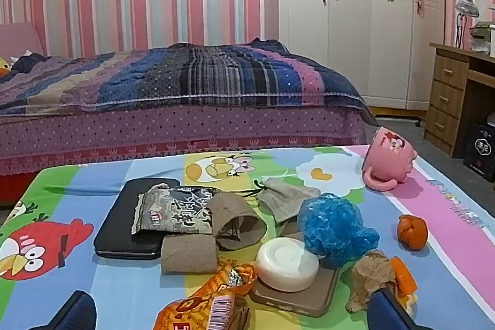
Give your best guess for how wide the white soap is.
The width of the white soap is 5.7 centimetres.

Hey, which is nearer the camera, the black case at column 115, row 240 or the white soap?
Of the black case at column 115, row 240 and the white soap, the camera is closer to the white soap.

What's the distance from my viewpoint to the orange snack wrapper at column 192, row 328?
From where the picture was taken, the orange snack wrapper at column 192, row 328 is about 21.4 centimetres away.

